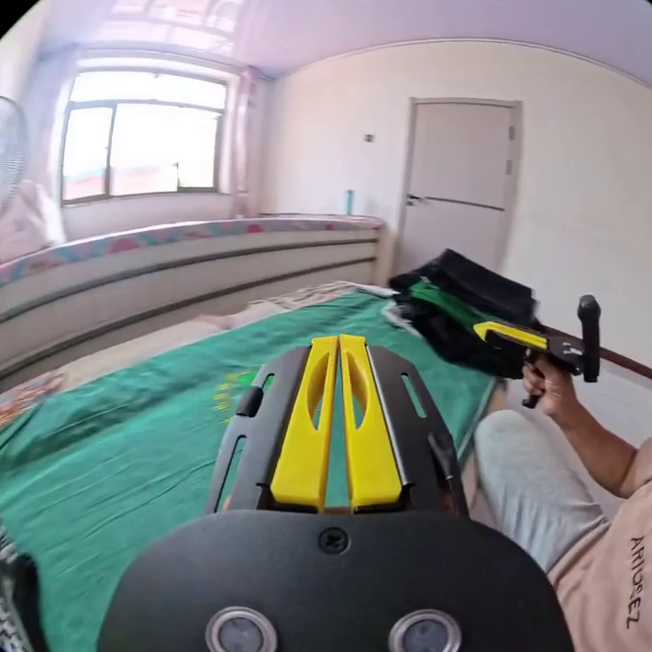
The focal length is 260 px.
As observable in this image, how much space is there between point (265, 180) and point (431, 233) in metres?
3.195

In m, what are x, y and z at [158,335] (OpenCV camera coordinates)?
(-0.759, 0.031, 1.030)

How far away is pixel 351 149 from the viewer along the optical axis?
10.616ft

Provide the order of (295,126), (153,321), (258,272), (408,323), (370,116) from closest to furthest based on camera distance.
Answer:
(408,323)
(153,321)
(258,272)
(370,116)
(295,126)

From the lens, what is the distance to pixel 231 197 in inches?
159.98

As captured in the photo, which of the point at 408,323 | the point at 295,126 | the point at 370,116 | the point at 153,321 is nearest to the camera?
the point at 408,323

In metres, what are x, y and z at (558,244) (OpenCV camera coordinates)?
(2.522, -0.951, 2.031)

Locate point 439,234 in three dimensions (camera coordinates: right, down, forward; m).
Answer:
(1.389, -1.156, 2.903)

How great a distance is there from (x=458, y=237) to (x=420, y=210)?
596 millimetres

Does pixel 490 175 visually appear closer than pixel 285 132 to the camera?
Yes

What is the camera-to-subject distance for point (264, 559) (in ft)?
0.132

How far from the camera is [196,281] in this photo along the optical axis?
1737 mm

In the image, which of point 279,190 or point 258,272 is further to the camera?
point 279,190

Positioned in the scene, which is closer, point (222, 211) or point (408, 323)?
point (408, 323)

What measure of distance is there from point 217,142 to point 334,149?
7.105 ft

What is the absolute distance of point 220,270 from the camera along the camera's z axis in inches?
73.29

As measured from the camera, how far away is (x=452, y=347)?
3.061ft

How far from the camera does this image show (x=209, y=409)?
65.7 cm

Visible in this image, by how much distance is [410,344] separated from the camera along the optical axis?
1.060 m

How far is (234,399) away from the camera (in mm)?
703

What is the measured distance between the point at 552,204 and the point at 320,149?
3.292m

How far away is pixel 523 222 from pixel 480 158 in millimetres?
911

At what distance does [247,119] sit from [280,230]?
3.323 m
